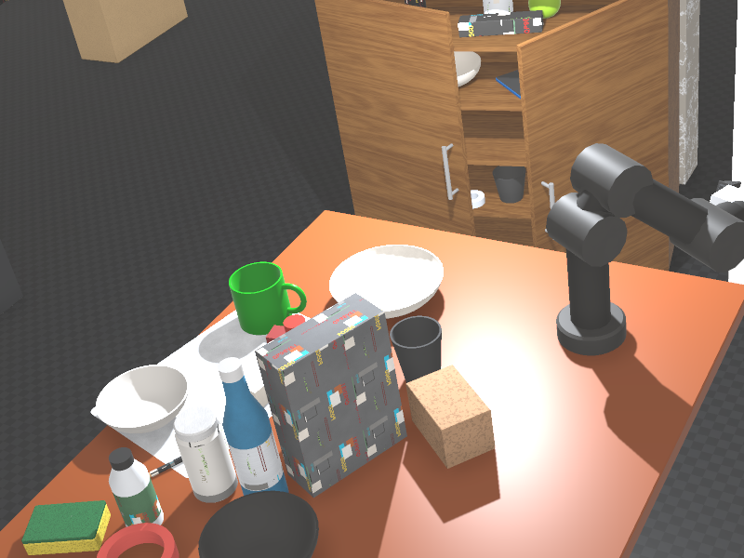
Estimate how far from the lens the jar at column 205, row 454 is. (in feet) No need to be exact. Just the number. 5
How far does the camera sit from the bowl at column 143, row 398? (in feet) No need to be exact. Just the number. 6
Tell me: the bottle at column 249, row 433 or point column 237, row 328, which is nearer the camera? bottle at column 249, row 433
